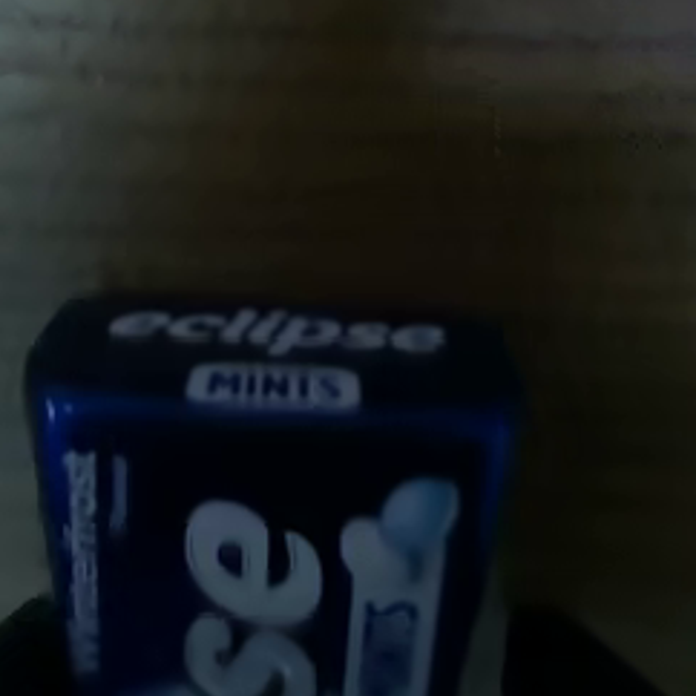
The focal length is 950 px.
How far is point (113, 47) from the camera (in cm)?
8.0
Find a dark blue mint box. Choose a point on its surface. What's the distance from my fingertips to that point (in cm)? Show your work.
Where the fingertips would meet: at (311, 603), depth: about 9.9 cm
Dark blue mint box: at (268, 504), depth: about 6.8 cm
Ahead = object depth - fingertip depth = 6.8 - 9.9 = -3.1 cm
Right of the fingertips: about -0.3 cm
Down from the fingertips: about -1.7 cm
Distance = sqrt(ahead^2 + right^2 + down^2) = sqrt((-3.1)^2 + (-0.3)^2 + (-1.7)^2) = 3.5 cm
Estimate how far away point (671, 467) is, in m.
0.094
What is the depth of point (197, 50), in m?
0.080
